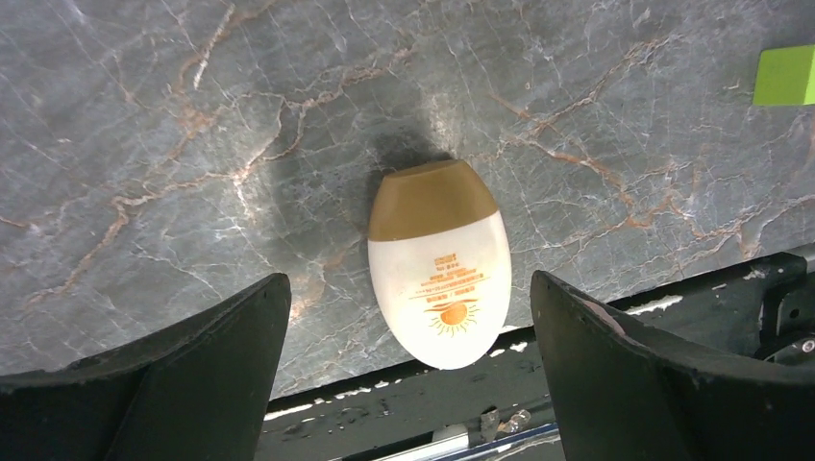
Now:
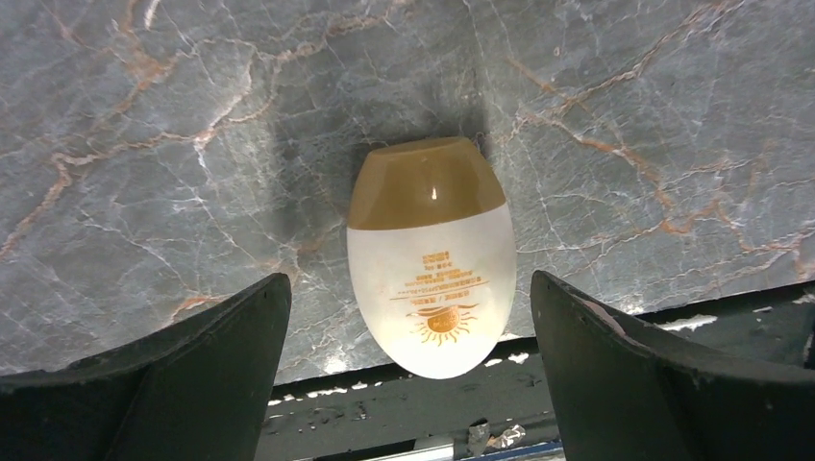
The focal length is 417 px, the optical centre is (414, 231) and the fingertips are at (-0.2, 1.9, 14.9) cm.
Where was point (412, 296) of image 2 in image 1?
[427, 294]
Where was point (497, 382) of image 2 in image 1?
[502, 371]
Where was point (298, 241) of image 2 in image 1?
[323, 257]
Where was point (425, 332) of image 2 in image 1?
[439, 326]
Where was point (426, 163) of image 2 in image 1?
[431, 182]
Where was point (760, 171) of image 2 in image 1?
[700, 170]
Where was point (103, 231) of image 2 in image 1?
[154, 261]
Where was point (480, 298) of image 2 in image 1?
[483, 292]
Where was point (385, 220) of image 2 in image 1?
[401, 231]
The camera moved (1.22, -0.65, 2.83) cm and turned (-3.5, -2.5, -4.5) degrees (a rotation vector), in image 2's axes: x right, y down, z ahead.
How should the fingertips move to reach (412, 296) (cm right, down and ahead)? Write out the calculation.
In image 1: (427, 294)
Lens distortion: small
Without the rotation = (427, 294) rotated by (3.5, 2.5, 4.5) degrees = (441, 270)
Shift in x = 441 - 412 = 29 px
Pixels from centre = 441 - 414 = 27 px
Depth = (focal length * move right - pixels from centre * move ahead) / shift = (417 * 1.22 - 27 * 2.83) / 29 = (508.74 - 76.41) / 29 = 432.33 / 29 = 14.9 cm
Right of the camera = (x - centre x) * depth / focal length = (412 - 414) * 14.9 / 417 = -0.1 cm
Down from the camera = (y - centre y) * depth / focal length = (296 - 231) * 14.9 / 417 = 2.3 cm
From the fingertips = (right, down, depth) - fingertips = (-0.1, 2.3, 14.9) - (-0.2, 1.9, 14.9) = (0.1, 0.4, 0.0) cm
If I closed now, would that point be between the fingertips? yes
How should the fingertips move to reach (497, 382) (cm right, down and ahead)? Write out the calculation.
In image 1: (502, 371)
Lens distortion: small
Without the rotation = (502, 371) rotated by (3.5, 2.5, 4.5) degrees = (509, 351)
Shift in y = 351 - 382 = -31 px
Pixels from centre = 351 - 231 = 120 px
Depth = (focal length * move down - pixels from centre * move ahead) / shift = (417 * (-0.65) - 120 * 2.83) / (-31) = (-271.05 - 339.6) / (-31) = -610.65 / (-31) = 19.7 cm
Right of the camera = (x - centre x) * depth / focal length = (497 - 414) * 19.7 / 417 = 3.9 cm
Down from the camera = (y - centre y) * depth / focal length = (382 - 231) * 19.7 / 417 = 7.1 cm
From the fingertips = (right, down, depth) - fingertips = (3.9, 7.1, 19.7) - (-0.2, 1.9, 14.9) = (4.1, 5.2, 4.8) cm
If I closed now, would that point be between the fingertips? no
